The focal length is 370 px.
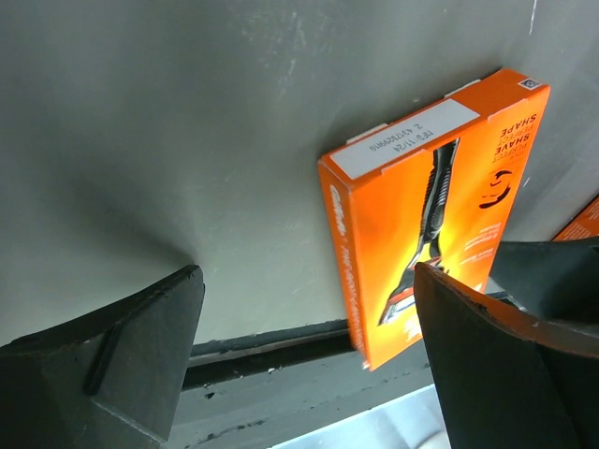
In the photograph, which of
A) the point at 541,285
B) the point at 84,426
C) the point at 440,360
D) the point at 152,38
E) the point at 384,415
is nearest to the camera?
the point at 84,426

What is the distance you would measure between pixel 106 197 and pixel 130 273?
3.5cm

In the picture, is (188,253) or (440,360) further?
(188,253)

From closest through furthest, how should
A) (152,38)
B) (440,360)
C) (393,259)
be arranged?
(152,38) → (440,360) → (393,259)

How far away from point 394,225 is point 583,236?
274 millimetres

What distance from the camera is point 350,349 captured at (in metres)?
0.28

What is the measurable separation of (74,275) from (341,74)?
116 millimetres

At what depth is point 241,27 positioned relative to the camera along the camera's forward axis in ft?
0.33

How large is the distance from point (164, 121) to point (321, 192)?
72 millimetres

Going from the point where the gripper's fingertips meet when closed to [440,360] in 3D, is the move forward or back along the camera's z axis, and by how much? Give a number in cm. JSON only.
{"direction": "back", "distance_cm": 3.2}

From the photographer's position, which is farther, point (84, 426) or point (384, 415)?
point (384, 415)

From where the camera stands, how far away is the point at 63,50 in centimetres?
8.6

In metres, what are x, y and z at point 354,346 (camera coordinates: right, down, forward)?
(0.039, 0.094, 0.282)

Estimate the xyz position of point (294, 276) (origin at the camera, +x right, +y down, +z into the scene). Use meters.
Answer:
(-0.005, 0.026, 0.187)

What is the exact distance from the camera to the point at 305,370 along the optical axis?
10.29 inches

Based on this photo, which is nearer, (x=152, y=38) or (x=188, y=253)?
(x=152, y=38)

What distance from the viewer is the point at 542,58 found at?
172 millimetres

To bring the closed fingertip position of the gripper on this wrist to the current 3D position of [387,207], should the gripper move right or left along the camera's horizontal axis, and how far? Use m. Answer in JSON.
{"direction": "right", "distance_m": 0.032}

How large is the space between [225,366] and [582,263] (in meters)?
0.24

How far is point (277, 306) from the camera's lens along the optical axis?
0.20 metres

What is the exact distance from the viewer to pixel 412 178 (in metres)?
0.14

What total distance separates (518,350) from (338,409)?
297mm

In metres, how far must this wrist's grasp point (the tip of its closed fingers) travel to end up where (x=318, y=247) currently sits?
0.03

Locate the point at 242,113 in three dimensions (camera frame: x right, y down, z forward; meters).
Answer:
(-0.020, -0.036, 0.118)

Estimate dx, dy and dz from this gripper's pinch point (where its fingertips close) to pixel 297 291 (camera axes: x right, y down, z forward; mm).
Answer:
(-5, 16, 47)

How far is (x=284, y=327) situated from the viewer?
21.4cm

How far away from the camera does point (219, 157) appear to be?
124 mm
